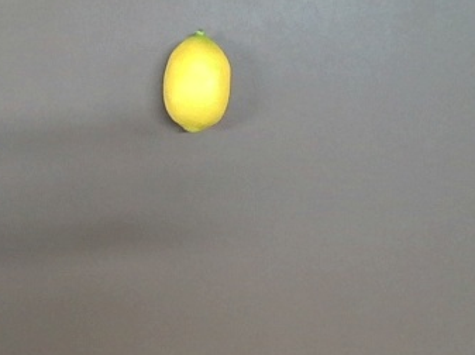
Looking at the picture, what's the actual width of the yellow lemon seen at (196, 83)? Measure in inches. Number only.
2.5
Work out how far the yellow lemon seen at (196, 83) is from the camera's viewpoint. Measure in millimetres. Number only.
489
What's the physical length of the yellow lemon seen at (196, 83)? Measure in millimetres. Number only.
91
